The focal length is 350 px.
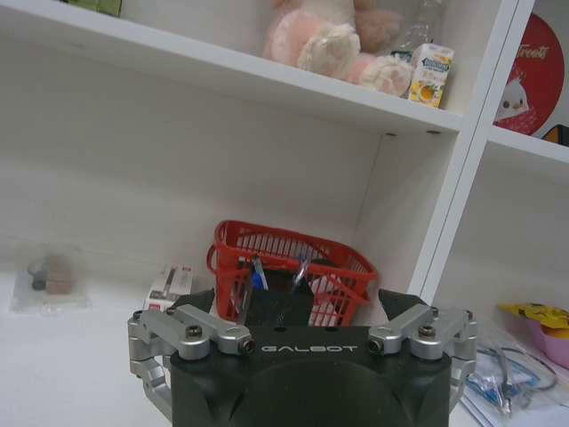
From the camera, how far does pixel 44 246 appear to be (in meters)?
0.559

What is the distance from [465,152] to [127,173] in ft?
1.594

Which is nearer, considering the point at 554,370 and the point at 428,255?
the point at 428,255

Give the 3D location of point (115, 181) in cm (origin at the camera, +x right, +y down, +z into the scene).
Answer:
(-26.5, -5.7, 56.3)

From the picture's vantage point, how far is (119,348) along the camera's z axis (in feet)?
1.209

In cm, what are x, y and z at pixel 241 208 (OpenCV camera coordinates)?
(-6.3, -1.4, 59.0)

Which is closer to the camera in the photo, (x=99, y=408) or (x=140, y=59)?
(x=99, y=408)

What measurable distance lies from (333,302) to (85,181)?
17.05 inches

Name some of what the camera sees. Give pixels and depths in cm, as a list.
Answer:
- pink teddy bear (341, 36): 34.6 cm

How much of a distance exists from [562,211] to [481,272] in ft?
0.623

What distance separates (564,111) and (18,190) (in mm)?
880

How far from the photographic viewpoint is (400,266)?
44.1 centimetres

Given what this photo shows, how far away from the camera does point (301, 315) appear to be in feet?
1.198

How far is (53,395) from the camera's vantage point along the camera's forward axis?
0.291 meters

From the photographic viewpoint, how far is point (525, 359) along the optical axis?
50.9 cm

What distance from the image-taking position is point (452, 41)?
1.382ft

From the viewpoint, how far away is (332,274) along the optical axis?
456mm

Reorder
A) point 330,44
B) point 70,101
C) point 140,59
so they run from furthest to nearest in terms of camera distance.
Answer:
point 70,101 > point 140,59 > point 330,44
